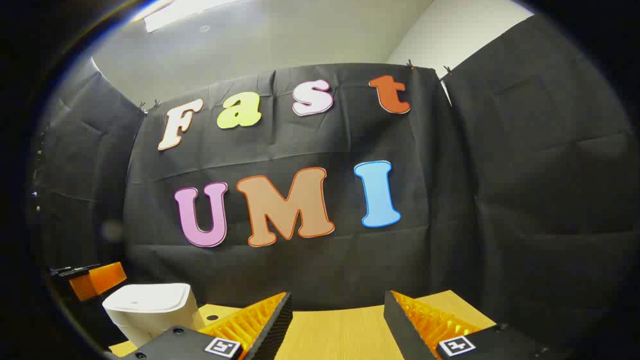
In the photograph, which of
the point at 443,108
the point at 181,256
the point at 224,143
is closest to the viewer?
the point at 181,256

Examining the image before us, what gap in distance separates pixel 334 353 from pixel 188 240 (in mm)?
759

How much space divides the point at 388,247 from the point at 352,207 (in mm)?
248

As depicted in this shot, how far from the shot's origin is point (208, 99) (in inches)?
37.91

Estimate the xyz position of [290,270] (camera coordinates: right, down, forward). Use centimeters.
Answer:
(-12.7, 40.9, 77.9)

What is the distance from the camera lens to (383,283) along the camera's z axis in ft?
2.530

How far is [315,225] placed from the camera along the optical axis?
826 millimetres

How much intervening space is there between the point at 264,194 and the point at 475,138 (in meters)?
1.111

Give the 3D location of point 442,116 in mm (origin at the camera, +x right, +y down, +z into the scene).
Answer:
(678, -450, 1024)

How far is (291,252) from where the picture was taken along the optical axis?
0.798 m

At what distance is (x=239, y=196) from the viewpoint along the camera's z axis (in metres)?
0.838

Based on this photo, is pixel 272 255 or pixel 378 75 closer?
pixel 272 255

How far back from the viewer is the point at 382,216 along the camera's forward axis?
2.806 feet

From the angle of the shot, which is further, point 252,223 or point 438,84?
point 438,84

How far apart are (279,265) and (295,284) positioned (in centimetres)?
11.5

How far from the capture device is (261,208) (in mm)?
826

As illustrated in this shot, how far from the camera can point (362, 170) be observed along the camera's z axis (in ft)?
2.954
